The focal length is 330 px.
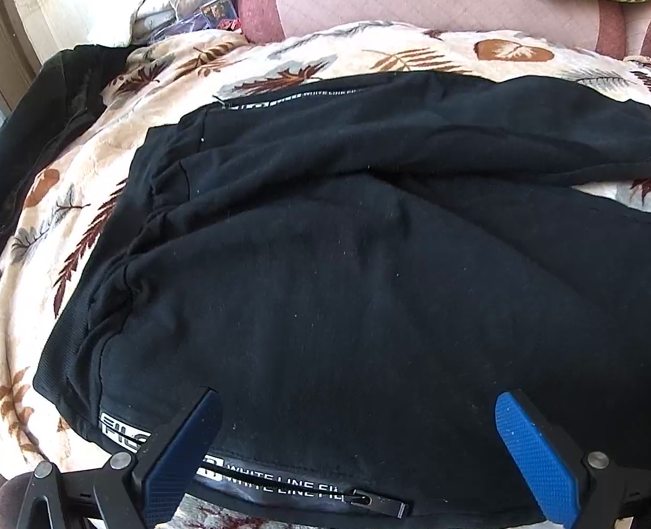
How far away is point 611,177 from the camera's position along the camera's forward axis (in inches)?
6.43

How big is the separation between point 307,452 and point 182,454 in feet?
0.175

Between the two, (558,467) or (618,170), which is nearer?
(558,467)

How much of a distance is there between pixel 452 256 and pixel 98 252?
0.217m

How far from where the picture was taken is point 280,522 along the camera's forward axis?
10.1cm

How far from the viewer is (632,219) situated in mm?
142

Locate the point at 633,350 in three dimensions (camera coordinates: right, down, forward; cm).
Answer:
(14.9, 3.8, 9.9)

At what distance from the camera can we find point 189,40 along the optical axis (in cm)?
48.4

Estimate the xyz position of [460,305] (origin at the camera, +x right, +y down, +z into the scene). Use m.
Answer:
(0.059, 0.017, 0.132)

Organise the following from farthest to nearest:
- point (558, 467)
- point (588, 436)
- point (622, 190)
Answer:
point (622, 190) > point (588, 436) > point (558, 467)

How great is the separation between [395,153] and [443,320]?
95 millimetres

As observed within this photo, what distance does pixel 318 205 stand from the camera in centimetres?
17.2

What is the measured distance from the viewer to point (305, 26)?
1.575 feet

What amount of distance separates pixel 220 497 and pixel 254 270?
10.8 centimetres

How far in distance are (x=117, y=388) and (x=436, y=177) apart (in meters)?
0.215

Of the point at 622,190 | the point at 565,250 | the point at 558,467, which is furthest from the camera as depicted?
the point at 622,190

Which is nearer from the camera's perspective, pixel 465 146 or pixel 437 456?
pixel 437 456

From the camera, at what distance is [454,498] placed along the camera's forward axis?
0.089 m

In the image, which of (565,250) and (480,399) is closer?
(480,399)

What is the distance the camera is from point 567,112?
208 millimetres

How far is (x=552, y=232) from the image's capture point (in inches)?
5.95

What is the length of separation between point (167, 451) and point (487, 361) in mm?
119

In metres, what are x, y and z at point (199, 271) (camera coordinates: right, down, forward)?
(-0.068, 0.002, 0.164)
